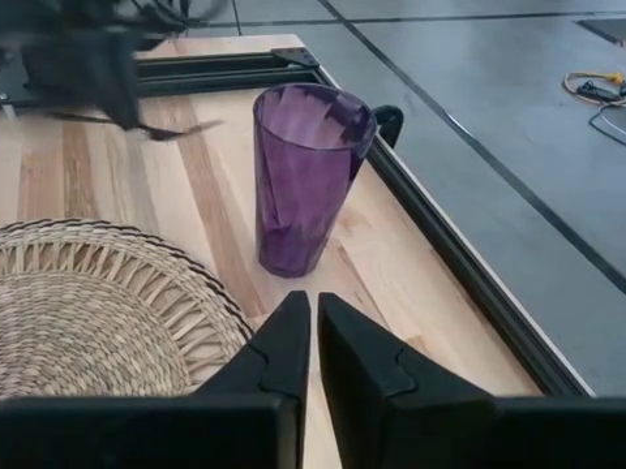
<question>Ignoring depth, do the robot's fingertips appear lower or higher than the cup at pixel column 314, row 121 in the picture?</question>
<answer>lower</answer>
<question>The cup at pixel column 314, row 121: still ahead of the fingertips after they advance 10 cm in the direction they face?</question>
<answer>yes</answer>
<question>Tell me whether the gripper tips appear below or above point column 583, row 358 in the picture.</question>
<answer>above</answer>
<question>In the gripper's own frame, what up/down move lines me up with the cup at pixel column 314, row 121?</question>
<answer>2.4 cm up</answer>
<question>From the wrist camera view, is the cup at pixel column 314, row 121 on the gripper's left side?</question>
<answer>no</answer>
